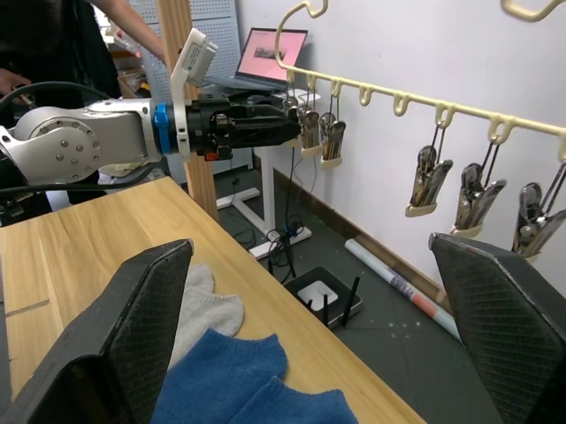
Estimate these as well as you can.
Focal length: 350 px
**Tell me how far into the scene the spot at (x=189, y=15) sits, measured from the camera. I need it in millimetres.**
Roughly 490 millimetres

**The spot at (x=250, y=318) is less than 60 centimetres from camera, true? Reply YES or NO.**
YES

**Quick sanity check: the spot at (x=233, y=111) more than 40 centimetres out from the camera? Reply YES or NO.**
NO

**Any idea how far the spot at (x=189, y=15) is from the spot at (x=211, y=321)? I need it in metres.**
Roughly 0.417 metres

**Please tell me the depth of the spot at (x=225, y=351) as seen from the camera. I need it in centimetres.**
Roughly 35.4 centimetres

